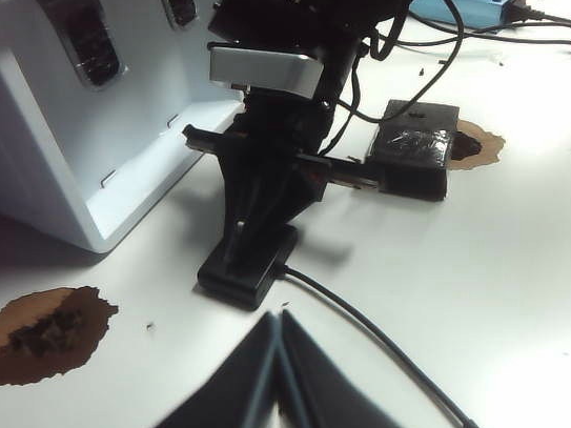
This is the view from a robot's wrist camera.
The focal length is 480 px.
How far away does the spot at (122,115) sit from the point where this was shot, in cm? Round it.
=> I'd say 43 cm.
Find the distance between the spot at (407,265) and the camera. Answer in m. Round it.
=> Around 0.36 m.
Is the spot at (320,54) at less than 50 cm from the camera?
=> yep
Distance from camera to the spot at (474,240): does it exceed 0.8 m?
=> nope
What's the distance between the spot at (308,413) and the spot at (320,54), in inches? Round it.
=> ~11 in
